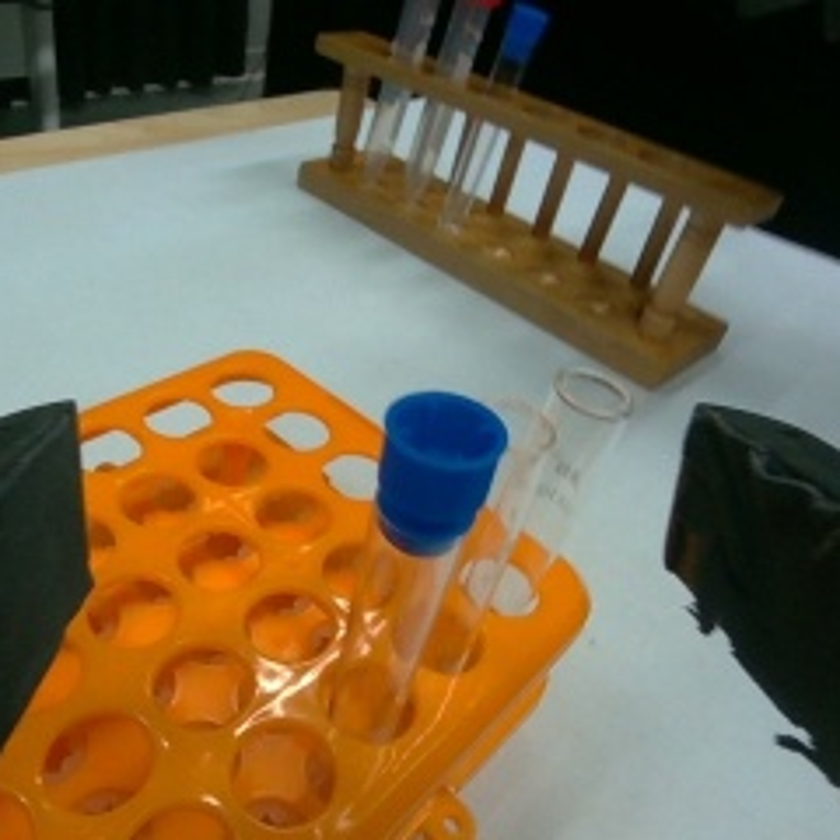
To place the orange rack at (176, 743) at the wooden rack at (621, 309), the robot would have to move it horizontally to the right in the image.
The side of the image the wooden rack at (621, 309) must move toward to reach the blue-capped test tube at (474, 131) is the left.
Distance to the camera of the wooden rack at (621, 309), compared with the orange rack at (176, 743): farther.
